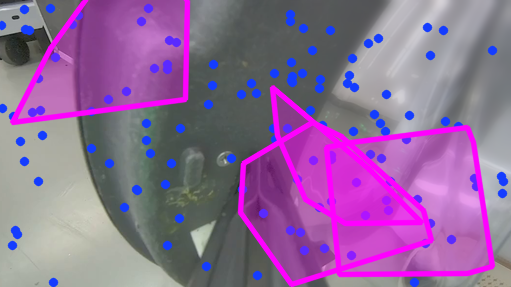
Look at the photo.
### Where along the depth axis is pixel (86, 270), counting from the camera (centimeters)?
57.5

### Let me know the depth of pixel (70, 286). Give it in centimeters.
54.8

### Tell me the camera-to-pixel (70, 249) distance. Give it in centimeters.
60.1

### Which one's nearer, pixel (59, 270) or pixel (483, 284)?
pixel (483, 284)

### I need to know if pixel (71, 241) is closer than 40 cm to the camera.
no

